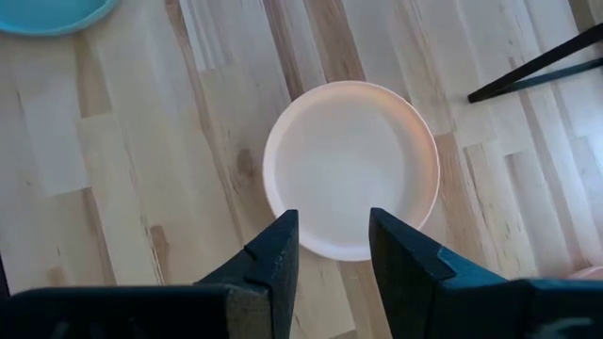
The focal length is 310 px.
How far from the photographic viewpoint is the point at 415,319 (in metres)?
0.07

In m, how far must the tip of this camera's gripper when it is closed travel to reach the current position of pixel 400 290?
0.04

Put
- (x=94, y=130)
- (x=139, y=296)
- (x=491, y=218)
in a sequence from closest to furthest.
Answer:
1. (x=139, y=296)
2. (x=94, y=130)
3. (x=491, y=218)

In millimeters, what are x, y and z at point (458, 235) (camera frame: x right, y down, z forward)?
(171, 74, 344)

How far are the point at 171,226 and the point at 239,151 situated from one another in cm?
10.5

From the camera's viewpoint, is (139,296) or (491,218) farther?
(491,218)

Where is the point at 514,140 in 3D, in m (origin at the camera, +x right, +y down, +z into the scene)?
(0.246, -0.035, 0.358)

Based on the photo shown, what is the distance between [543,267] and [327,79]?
0.33 meters

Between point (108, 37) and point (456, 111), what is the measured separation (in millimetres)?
391

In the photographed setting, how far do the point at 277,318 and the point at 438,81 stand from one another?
357mm

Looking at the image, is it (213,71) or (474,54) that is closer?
(213,71)

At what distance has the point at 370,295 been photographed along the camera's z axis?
0.33 metres

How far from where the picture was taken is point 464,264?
67 millimetres

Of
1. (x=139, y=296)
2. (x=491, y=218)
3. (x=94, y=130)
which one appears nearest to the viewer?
(x=139, y=296)

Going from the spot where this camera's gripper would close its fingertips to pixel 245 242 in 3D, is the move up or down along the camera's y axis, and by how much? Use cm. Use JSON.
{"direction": "down", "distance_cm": 5.7}

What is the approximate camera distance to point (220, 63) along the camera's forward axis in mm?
329

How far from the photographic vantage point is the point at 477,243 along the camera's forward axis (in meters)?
0.34

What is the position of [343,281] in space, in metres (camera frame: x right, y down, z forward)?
(0.039, 0.119, 0.327)

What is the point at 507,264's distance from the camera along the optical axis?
1.140 ft

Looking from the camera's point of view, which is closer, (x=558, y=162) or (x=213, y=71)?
(x=213, y=71)

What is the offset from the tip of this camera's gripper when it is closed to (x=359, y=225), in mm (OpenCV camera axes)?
(46, 41, 223)

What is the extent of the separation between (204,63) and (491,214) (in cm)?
36.3

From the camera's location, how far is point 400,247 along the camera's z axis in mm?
77

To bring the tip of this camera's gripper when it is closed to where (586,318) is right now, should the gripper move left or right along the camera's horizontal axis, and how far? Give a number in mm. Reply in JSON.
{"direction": "right", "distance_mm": 23}

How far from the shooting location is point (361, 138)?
0.34 meters

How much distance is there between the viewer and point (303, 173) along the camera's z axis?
1.083 ft

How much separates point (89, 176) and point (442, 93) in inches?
15.43
